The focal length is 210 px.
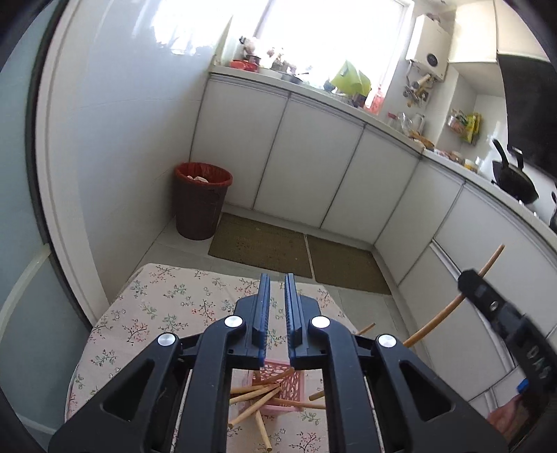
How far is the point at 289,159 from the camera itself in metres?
1.03

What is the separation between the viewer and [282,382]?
0.25 meters

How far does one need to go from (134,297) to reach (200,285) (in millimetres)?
152

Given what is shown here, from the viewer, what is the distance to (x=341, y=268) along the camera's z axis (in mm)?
1131

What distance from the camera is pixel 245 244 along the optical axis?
1040 mm

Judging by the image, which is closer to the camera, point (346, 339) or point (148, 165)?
point (346, 339)

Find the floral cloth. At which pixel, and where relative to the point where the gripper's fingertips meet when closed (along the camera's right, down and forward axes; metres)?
(164, 306), offset (-0.228, 0.121, 0.234)

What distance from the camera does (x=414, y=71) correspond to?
42.75 inches

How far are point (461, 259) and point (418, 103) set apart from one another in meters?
1.34

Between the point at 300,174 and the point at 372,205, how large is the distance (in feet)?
1.53

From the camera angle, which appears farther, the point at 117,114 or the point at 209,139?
the point at 209,139

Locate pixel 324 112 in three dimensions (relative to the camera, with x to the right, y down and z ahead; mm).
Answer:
(216, -549, 899)

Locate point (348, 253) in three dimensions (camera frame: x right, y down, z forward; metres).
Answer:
(0.433, 0.155, 1.278)

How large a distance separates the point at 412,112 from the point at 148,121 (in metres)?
1.77

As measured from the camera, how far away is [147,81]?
0.39 meters

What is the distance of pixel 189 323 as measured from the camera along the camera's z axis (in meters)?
0.36

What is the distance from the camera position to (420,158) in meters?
0.99

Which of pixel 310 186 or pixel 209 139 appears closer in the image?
pixel 209 139
